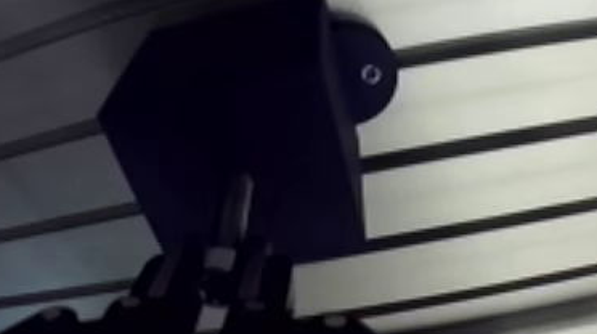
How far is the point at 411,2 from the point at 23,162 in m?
0.201

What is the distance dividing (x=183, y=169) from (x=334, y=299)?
164 millimetres

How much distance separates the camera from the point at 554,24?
24.5cm

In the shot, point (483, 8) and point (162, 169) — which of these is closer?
point (162, 169)

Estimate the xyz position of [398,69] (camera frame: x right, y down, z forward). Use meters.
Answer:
(0.040, -0.040, 0.246)

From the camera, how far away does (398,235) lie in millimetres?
315

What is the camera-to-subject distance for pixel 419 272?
32.3cm

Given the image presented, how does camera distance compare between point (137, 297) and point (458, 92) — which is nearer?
point (137, 297)

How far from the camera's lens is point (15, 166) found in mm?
291

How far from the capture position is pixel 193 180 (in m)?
0.204

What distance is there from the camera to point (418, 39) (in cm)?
24.7

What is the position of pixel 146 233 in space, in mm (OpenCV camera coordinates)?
(-80, 34, 315)

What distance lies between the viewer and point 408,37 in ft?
0.809

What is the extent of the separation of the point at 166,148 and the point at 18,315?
233mm

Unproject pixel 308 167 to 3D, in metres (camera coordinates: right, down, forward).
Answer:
(0.003, 0.000, 0.201)

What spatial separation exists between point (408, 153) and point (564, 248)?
10.9 cm

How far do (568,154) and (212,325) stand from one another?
0.219 meters

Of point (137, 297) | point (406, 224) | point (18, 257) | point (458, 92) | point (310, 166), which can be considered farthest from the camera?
point (18, 257)

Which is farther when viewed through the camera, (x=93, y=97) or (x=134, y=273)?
(x=134, y=273)

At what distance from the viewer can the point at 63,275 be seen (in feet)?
1.097

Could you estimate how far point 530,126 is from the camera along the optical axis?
0.274 m

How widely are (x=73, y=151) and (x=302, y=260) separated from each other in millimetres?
134

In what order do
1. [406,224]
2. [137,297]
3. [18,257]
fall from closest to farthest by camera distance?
[137,297], [406,224], [18,257]
